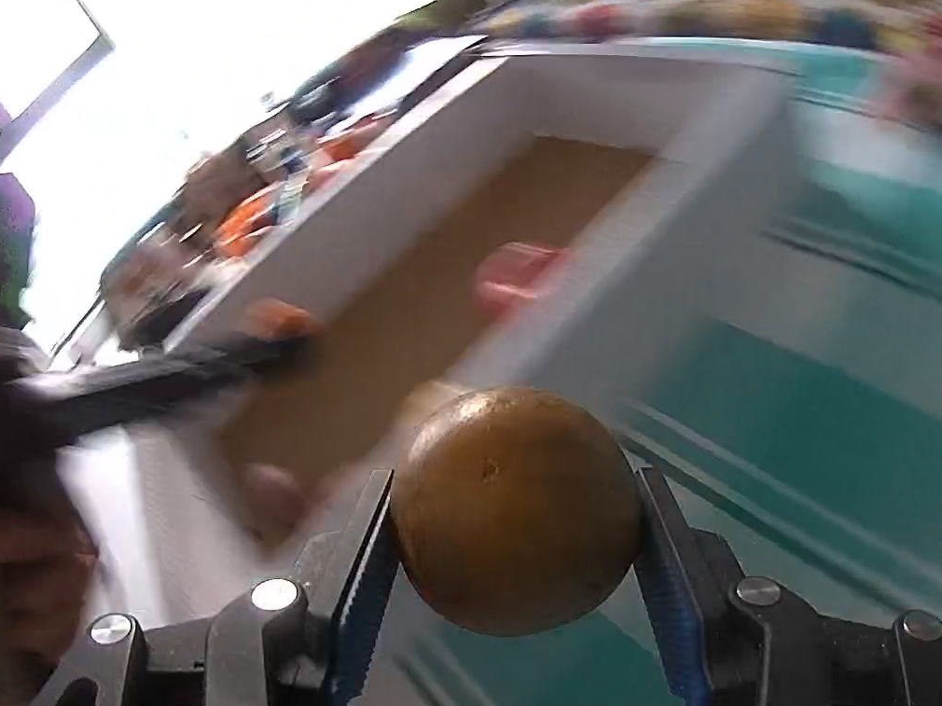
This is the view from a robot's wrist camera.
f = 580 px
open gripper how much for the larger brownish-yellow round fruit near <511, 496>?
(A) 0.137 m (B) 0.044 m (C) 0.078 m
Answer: (B) 0.044 m
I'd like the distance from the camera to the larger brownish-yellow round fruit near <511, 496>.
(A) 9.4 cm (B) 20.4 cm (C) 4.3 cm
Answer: (A) 9.4 cm
